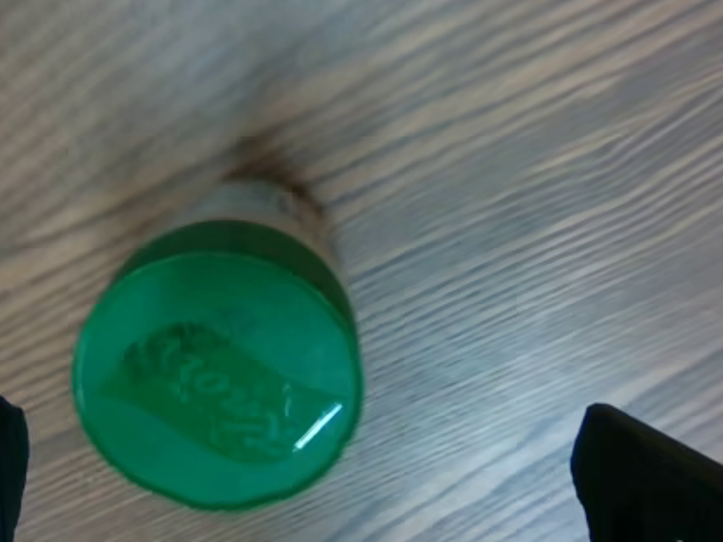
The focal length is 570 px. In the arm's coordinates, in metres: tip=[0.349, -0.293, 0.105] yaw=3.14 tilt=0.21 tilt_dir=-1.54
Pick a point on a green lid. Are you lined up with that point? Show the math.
Green lid: at (217, 362)
Going straight down, the gripper lands at: (291, 357)
Error right in the picture ≈ -0.015 m
Error up in the picture ≈ -0.001 m
Picture right, in the arm's axes = (cos(yaw), sin(yaw)) = (cos(3.14), sin(3.14)) = (-1.000, 0.002)
Picture up, in the arm's axes = (-sin(yaw), cos(yaw)) = (-0.002, -1.000)
Move = error right · picture right + error up · picture up = -0.015 · (-1.000, 0.002) + (-0.001) · (-0.002, -1.000) = (0.015, 0.001) m
Goal = tip + move = (0.349, -0.293) + (0.015, 0.001) = (0.364, -0.292) m
Length of the move = √(0.015² + 0.001²) = 0.015 m
Lined up (within 0.02 m)? 0.015 < 0.02, so yes
